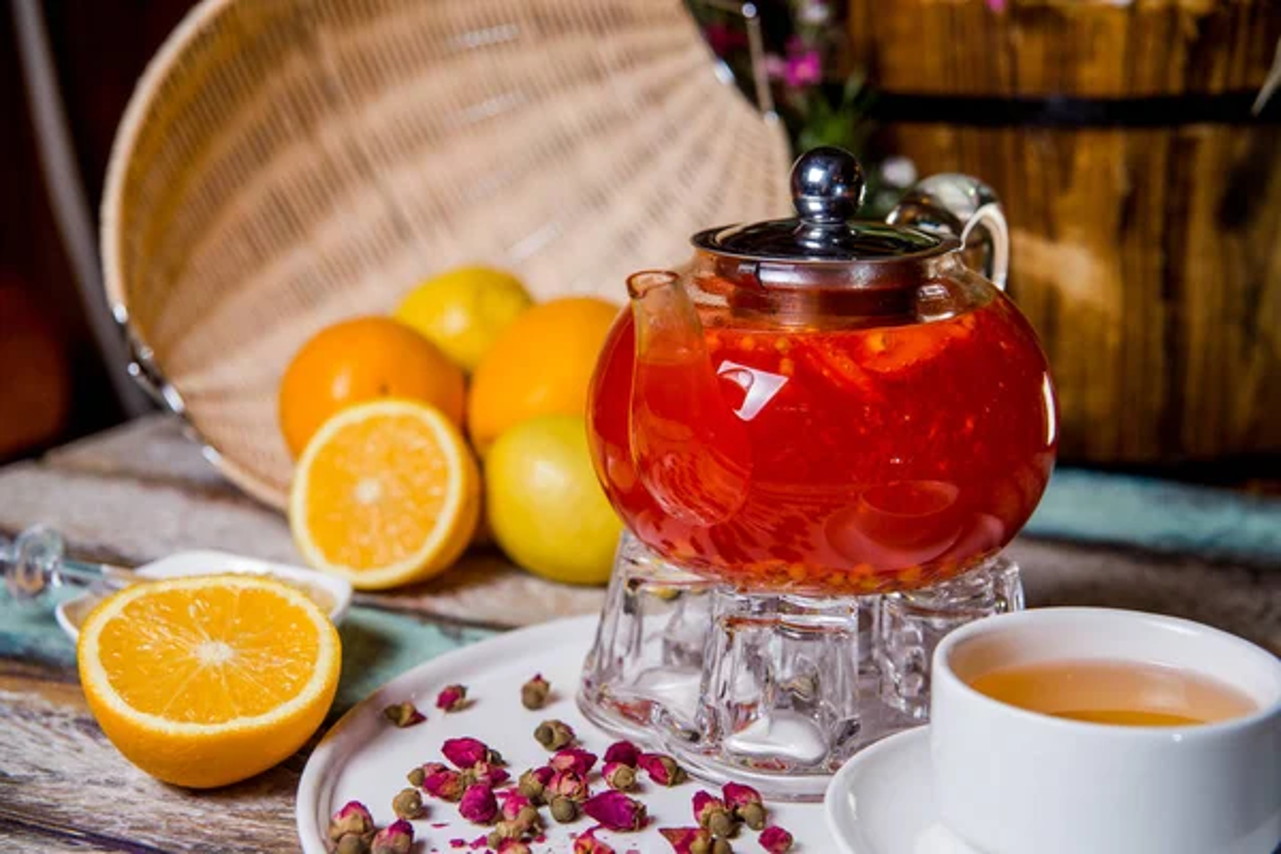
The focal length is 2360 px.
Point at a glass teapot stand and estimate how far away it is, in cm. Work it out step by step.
Position in the image: (771, 667)
Opposite edges: (579, 688), (1019, 607)
Size in pixels = sqrt((1019 - 579)^2 + (688 - 607)^2) = 447 px
Actual size ≈ 13.1 cm
Distance from the camera = focal length * actual size / size in pixels = 2360 * 13.1 / 447 = 69.2 cm
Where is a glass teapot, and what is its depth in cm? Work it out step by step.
Position in the image: (829, 396)
Opposite edges: (598, 472), (1030, 327)
Size in pixels = sqrt((1030 - 598)^2 + (472 - 327)^2) = 456 px
Actual size ≈ 12.7 cm
Distance from the camera = focal length * actual size / size in pixels = 2360 * 12.7 / 456 = 65.7 cm
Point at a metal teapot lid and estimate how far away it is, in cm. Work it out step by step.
Position in the image: (823, 223)
Opposite edges: (692, 238), (955, 240)
Size in pixels = sqrt((955 - 692)^2 + (240 - 238)^2) = 263 px
Actual size ≈ 7.4 cm
Distance from the camera = focal length * actual size / size in pixels = 2360 * 7.4 / 263 = 66.4 cm
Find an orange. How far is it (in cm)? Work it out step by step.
Position in the image: (208, 675)
Opposite edges: (82, 677), (338, 671)
Size in pixels = sqrt((338 - 82)^2 + (677 - 671)^2) = 256 px
Actual size ≈ 7.5 cm
Distance from the camera = focal length * actual size / size in pixels = 2360 * 7.5 / 256 = 69.1 cm
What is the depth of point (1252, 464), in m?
0.964
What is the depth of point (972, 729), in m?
0.588
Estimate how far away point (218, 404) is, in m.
0.966
